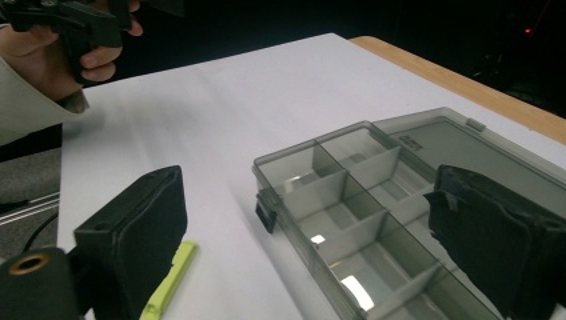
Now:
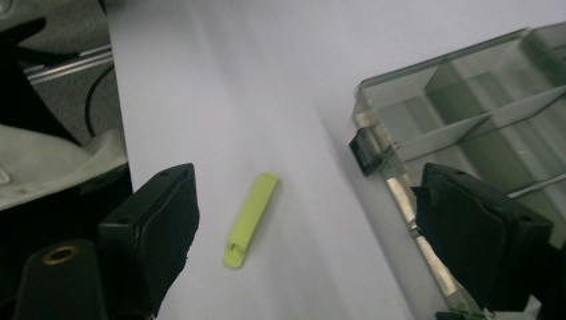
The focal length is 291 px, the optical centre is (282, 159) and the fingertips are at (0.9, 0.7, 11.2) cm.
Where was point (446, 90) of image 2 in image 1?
[330, 168]
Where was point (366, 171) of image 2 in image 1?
[269, 228]
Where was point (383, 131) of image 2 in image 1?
[273, 189]
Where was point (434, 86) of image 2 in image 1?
[319, 165]
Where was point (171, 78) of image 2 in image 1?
[111, 181]
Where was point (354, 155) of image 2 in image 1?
[259, 218]
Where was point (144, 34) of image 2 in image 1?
[93, 152]
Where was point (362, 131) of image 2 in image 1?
[260, 194]
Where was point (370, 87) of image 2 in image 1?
[264, 164]
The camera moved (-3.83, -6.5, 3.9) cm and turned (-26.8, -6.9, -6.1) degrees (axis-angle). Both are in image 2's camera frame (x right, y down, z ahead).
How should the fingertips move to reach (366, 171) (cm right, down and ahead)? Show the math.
Same point in image 1: (269, 228)
Lens distortion: small
Corrected for the turn = (269, 228) rotated by (26.8, 6.9, 6.1) degrees = (305, 90)
Parallax in y = 90 - 171 = -81 px
Pixels from centre = 90 - 159 = -69 px
Depth = (focal length * move down - pixels from centre * move ahead) / parallax = (291 * (-6.5) - (-69) * 3.9) / (-81) = (-1891.5 - (-269.1)) / (-81) = -1622.4 / (-81) = 20.0 cm
Right of the camera = (x - centre x) * depth / focal length = (366 - 282) * 20.0 / 291 = 5.8 cm
Down from the camera = (y - centre y) * depth / focal length = (171 - 159) * 20.0 / 291 = 0.8 cm
Offset = (right, down, depth) - fingertips = (5.8, 0.8, 20.0) - (0.9, 0.7, 11.2) = (4.9, 0.1, 8.8) cm
Between the fingers? no
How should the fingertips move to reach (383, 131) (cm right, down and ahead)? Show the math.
Same point in image 1: (273, 189)
Lens distortion: small
Corrected for the turn = (273, 189) rotated by (26.8, 6.9, 6.1) degrees = (314, 49)
Parallax in y = 49 - 131 = -82 px
Pixels from centre = 49 - 159 = -110 px
Depth = (focal length * move down - pixels from centre * move ahead) / parallax = (291 * (-6.5) - (-110) * 3.9) / (-82) = (-1891.5 - (-429)) / (-82) = -1462.5 / (-82) = 17.8 cm
Right of the camera = (x - centre x) * depth / focal length = (383 - 282) * 17.8 / 291 = 6.2 cm
Down from the camera = (y - centre y) * depth / focal length = (131 - 159) * 17.8 / 291 = -1.7 cm
Offset = (right, down, depth) - fingertips = (6.2, -1.7, 17.8) - (0.9, 0.7, 11.2) = (5.3, -2.4, 6.6) cm
Between the fingers? no
